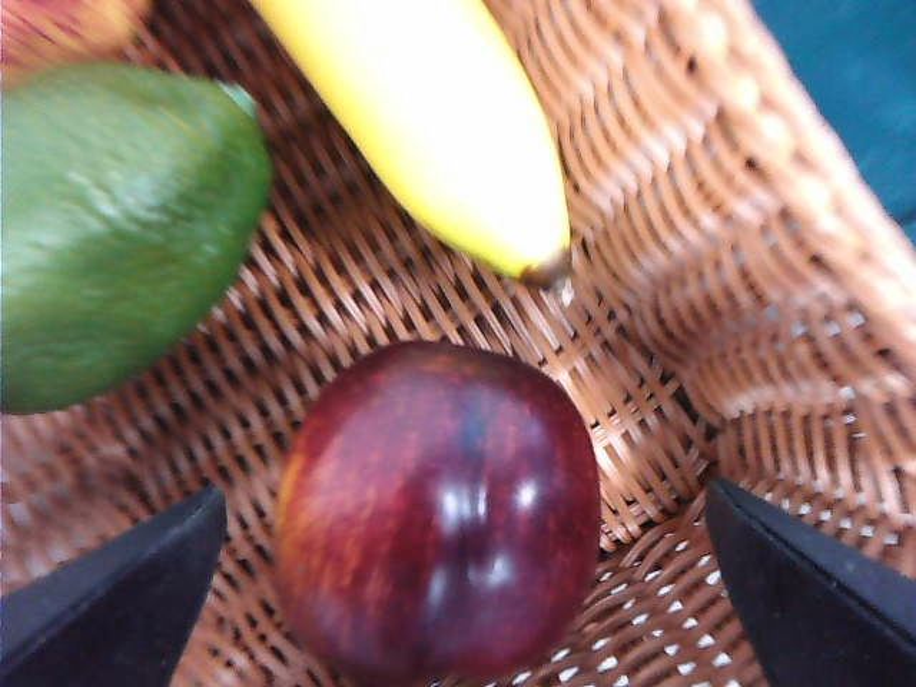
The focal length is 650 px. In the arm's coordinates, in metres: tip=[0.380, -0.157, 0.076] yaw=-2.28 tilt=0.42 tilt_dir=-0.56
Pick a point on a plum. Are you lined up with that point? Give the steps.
Plum: at (437, 508)
Spot straight below the gripper: (474, 500)
Offset right in the image ≈ -0.006 m
Offset up in the image ≈ 0.002 m
Image right, in the arm's axes = (cos(yaw), sin(yaw)) = (cos(-2.28), sin(-2.28)) = (-0.651, -0.759)
Image up, in the arm's axes = (-sin(yaw), cos(yaw)) = (0.759, -0.651)
Move = offset right × image right + offset up × image up = -0.006 × (-0.651, -0.759) + 0.002 × (0.759, -0.651) = (0.005, 0.003) m
Goal = tip + move = (0.380, -0.157) + (0.005, 0.003) = (0.385, -0.154) m
Length of the move = √(0.005² + 0.003²) = 0.006 m
Lined up (within 0.02 m)? 0.006 < 0.02, so yes
